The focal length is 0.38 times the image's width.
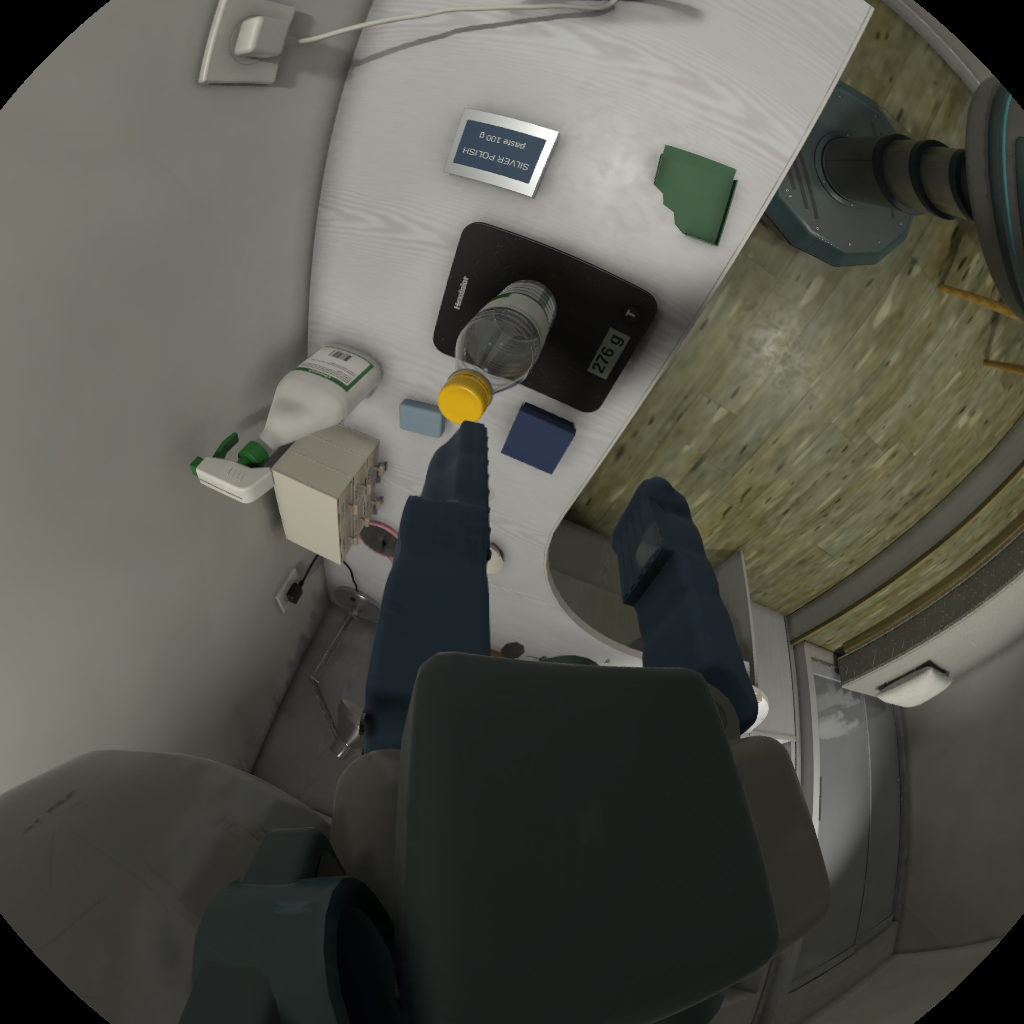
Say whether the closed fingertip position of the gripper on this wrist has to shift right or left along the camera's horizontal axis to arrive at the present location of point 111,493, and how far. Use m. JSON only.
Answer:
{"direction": "left", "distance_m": 0.361}

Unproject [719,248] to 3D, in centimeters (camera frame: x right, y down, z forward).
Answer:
(20.8, -26.5, 29.3)

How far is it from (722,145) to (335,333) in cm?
52.0

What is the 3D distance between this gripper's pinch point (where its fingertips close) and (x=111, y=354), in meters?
0.329

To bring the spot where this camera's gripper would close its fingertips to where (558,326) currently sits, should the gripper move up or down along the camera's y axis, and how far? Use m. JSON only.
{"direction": "up", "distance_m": 0.181}

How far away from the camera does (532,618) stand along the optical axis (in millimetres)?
904

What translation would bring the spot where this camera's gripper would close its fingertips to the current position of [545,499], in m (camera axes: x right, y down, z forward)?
(0.065, 0.000, 0.462)

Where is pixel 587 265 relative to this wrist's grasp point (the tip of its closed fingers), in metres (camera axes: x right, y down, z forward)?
(0.088, -0.226, 0.184)

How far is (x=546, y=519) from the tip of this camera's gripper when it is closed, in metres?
0.501

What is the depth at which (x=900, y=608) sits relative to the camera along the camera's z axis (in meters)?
1.336

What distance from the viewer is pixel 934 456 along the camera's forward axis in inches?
36.77

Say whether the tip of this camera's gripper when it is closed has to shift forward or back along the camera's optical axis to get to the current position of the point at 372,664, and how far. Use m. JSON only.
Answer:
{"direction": "back", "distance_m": 0.094}

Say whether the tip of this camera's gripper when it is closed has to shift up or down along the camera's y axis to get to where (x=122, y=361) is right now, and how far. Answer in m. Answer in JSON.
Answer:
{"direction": "up", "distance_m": 0.106}

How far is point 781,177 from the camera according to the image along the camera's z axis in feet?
0.699

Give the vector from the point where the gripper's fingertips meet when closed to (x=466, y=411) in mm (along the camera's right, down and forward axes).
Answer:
(-16, -44, 90)

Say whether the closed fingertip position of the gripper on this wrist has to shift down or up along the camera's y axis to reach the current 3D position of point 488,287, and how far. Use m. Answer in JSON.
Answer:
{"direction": "up", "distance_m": 0.222}

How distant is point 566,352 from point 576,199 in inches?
6.79

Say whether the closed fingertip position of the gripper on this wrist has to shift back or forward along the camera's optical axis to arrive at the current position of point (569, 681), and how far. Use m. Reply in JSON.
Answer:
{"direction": "back", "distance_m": 0.117}

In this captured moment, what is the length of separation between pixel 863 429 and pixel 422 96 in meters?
1.602

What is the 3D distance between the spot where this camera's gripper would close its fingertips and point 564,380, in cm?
32.6
